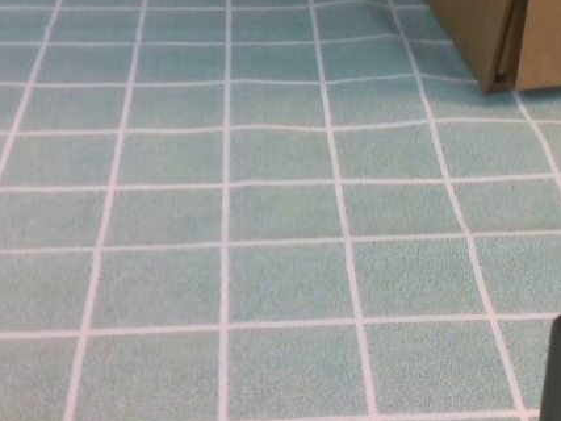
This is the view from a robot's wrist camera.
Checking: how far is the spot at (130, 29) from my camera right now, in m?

About 0.428m.

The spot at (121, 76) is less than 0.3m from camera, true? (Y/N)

N

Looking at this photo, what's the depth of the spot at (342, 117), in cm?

That's 36.8cm.

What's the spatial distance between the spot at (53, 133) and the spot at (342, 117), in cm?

approx 12.9cm

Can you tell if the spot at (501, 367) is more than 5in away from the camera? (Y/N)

Y

